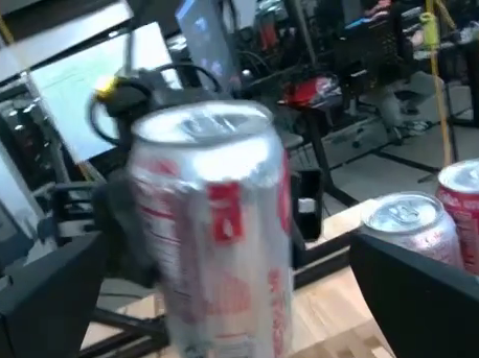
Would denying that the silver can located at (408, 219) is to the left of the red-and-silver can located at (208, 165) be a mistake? No.
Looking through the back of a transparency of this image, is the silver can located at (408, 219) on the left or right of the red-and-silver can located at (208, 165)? Left.
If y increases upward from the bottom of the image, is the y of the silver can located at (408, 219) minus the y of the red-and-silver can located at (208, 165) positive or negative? Negative.
